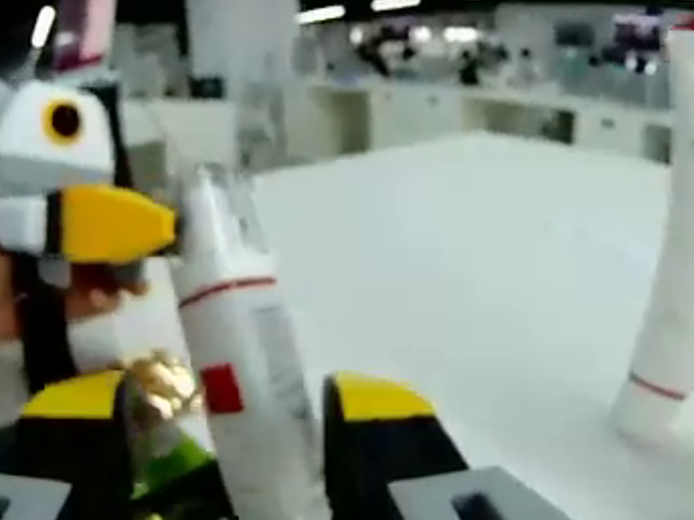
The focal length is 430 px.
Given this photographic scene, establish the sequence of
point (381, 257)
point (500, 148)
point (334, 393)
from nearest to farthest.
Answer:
point (334, 393) → point (381, 257) → point (500, 148)

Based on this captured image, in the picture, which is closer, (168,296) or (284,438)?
(284,438)

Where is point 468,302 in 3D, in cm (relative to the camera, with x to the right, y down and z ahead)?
(8.1, 2.9, 27.8)

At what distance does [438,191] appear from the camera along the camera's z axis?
49.6 cm

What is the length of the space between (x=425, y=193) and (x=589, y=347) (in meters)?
0.294

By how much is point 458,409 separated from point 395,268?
5.69 inches

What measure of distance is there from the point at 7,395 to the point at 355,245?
0.267 m

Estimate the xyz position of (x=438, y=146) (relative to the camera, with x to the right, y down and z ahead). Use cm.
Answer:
(17.0, -19.5, 74.9)

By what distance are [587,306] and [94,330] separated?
31.8cm

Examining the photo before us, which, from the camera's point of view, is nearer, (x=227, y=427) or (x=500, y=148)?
(x=227, y=427)

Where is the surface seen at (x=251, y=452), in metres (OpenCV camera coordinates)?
(-0.023, 0.054, 0.110)

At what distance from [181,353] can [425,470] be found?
0.550 feet

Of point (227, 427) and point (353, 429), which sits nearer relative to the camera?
point (353, 429)

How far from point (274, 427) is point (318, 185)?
407 millimetres

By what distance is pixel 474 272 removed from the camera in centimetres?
31.6

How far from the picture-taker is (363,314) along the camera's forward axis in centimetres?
26.1

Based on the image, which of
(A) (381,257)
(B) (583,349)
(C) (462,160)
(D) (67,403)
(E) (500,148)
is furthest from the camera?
(E) (500,148)

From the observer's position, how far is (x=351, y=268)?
1.033 ft

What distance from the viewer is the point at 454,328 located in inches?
9.85

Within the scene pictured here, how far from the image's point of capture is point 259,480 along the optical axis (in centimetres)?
11.1

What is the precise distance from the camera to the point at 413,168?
23.12 inches

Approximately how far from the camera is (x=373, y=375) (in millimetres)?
211

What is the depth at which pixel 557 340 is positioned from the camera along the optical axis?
23.8 cm
